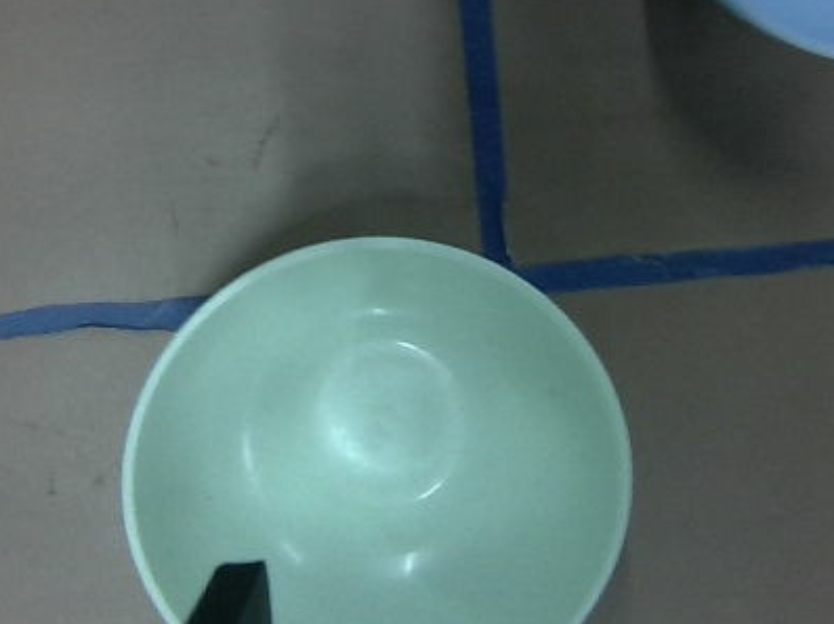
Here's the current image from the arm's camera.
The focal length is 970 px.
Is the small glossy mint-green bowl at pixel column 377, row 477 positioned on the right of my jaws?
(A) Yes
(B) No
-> (B) No
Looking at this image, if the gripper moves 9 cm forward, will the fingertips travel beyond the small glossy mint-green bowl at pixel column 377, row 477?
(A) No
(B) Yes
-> (A) No
